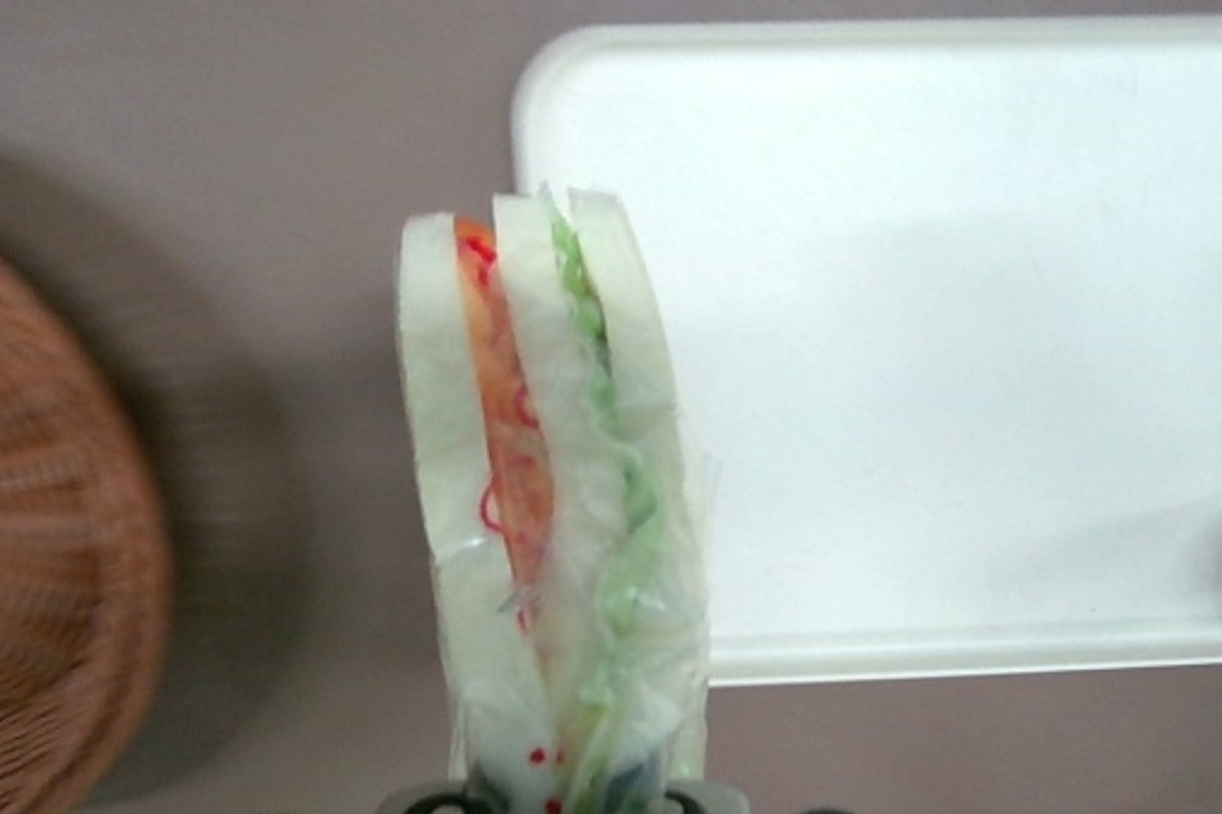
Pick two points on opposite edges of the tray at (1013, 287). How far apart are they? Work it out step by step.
Actual size ≈ 27.3 cm
Edge pixels: (983, 23), (995, 671)
Size in the image = √((995 - 983)² + (671 - 23)²) = 648 px
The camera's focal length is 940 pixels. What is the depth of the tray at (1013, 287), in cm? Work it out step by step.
Distance from the camera = focal length × actual size / size in the image = 940 × 27.3 / 648 = 39.6 cm
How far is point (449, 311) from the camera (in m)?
0.147
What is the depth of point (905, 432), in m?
0.388
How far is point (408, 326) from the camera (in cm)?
14.8
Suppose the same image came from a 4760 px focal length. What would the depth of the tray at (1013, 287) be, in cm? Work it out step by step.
Distance from the camera = focal length × actual size / size in the image = 4760 × 27.3 / 648 = 200.5 cm
